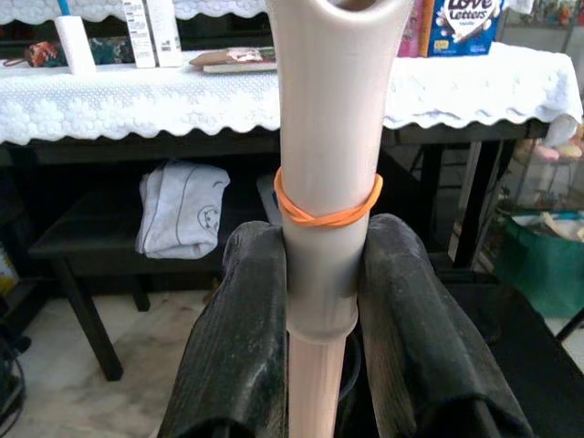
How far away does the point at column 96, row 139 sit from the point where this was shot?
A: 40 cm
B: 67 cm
B: 67 cm

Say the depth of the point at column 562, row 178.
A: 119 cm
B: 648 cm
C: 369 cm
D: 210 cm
A: 119 cm

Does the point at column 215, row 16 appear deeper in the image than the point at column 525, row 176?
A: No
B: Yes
A: No

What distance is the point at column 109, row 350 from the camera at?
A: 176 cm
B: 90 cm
B: 90 cm

